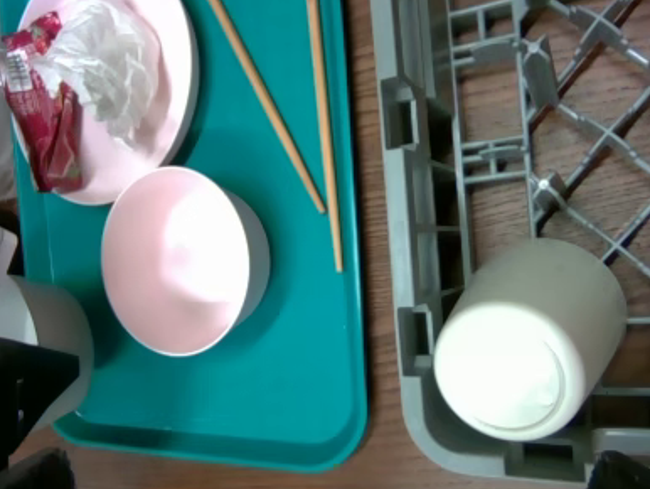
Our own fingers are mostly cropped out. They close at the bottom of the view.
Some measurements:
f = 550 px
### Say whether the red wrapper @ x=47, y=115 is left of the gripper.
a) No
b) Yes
b)

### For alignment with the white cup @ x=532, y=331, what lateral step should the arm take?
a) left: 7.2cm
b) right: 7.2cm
b)

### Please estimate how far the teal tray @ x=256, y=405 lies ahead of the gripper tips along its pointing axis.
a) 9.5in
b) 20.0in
a)

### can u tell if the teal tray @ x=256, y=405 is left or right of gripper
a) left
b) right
a)

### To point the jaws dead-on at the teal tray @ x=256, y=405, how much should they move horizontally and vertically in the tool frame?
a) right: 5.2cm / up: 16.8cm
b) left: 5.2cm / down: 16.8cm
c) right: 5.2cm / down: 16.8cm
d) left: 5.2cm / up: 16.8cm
b)

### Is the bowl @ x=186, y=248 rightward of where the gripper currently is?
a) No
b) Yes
a)

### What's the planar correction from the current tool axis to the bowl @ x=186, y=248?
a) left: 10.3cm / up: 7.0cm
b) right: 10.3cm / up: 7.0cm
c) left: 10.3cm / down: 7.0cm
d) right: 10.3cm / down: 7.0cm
c)

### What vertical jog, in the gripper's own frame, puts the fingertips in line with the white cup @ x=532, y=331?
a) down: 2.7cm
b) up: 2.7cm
a)

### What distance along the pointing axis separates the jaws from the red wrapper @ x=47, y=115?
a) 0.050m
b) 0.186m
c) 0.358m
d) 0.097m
c)

